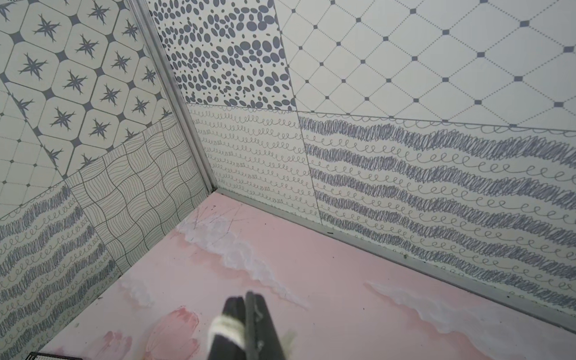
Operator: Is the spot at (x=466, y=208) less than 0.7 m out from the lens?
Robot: Yes
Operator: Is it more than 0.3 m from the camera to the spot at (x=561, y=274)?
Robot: Yes
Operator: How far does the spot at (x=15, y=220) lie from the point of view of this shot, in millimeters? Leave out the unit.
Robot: 547
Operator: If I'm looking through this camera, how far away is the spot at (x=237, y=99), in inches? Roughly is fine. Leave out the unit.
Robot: 26
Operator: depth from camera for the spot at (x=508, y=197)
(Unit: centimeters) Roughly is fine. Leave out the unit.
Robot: 45
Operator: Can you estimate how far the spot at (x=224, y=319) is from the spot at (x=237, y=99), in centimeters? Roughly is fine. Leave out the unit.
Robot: 61
